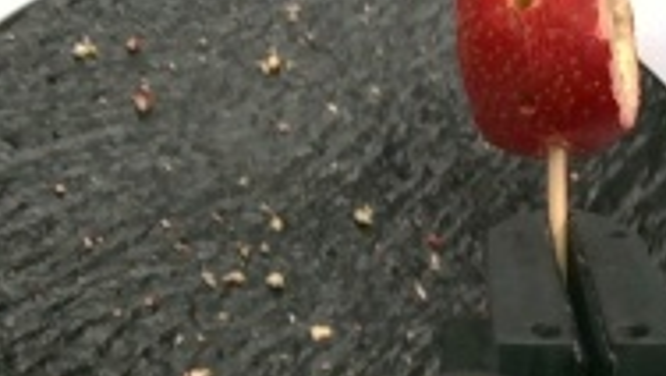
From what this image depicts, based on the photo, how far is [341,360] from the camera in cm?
17.0

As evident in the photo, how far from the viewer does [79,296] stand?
0.574ft

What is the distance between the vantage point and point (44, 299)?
172 mm

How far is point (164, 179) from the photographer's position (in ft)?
0.677

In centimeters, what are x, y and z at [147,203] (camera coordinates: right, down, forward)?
(-4.4, 0.4, 19.9)

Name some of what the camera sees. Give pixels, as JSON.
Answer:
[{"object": "thin wooden skewer", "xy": [554, 189]}]

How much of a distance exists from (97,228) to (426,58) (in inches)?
4.59

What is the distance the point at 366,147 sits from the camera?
22.3 cm

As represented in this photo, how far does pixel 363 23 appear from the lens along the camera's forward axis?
0.259m

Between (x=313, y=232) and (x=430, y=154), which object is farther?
(x=430, y=154)

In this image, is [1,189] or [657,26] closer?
[1,189]

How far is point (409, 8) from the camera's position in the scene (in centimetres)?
26.4

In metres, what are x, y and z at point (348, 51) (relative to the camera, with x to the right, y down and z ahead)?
(0.006, -0.043, 0.250)

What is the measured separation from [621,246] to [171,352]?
10.6 centimetres

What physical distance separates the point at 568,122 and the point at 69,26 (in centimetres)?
18.1

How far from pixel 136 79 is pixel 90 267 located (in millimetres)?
68

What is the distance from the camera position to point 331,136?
22.5 centimetres

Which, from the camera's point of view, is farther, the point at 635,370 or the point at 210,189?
the point at 210,189
